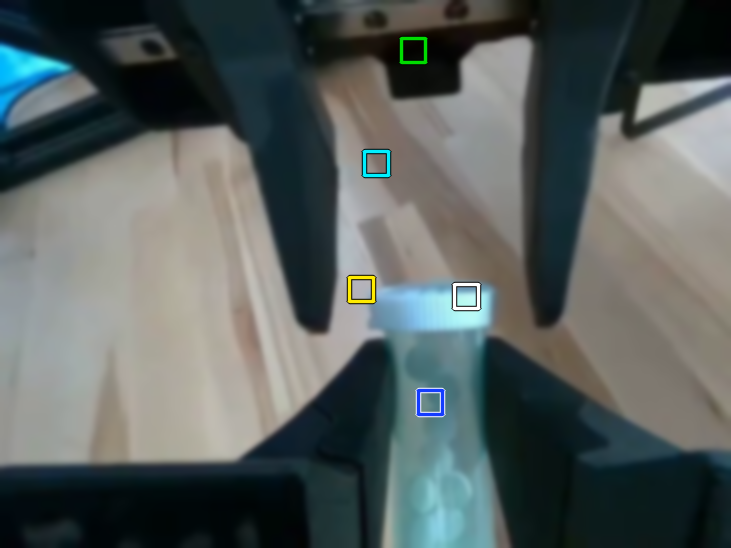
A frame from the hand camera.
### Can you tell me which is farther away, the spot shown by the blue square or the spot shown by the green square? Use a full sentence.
Of the spot shown by the blue square and the spot shown by the green square, the one sitting further away is the spot shown by the green square.

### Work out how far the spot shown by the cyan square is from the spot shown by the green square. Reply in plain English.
Straight-line distance, the spot shown by the cyan square to the spot shown by the green square: 25.5cm.

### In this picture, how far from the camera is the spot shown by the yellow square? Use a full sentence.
The camera sees the spot shown by the yellow square at a depth of 32.7cm.

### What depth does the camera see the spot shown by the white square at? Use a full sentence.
The spot shown by the white square appears at a camera distance of 9.3cm.

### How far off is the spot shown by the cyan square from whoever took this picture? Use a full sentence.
The camera sees the spot shown by the cyan square at a depth of 38.9cm.

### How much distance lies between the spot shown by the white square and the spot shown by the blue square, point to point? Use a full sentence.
A straight line from the spot shown by the white square to the spot shown by the blue square would be 2.2cm long.

